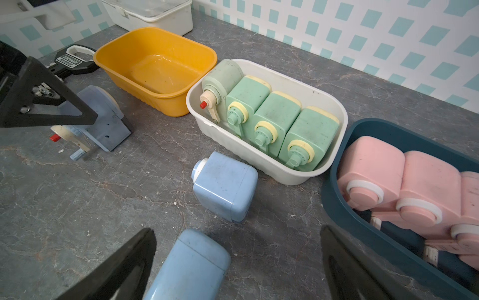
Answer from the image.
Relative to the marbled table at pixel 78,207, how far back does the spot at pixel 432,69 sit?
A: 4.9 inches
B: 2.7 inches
A
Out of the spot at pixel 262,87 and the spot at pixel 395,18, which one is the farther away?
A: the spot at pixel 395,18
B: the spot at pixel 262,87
A
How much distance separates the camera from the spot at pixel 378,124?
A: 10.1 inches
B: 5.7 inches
A
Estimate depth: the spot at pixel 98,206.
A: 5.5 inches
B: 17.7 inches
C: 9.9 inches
C
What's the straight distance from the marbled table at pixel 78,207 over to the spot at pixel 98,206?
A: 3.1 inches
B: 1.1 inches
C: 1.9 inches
B
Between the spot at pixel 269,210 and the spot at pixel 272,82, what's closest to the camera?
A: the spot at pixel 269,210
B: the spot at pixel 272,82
A
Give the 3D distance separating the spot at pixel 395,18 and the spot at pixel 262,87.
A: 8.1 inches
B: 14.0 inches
B
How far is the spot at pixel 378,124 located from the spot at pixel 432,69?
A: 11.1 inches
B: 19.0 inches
A
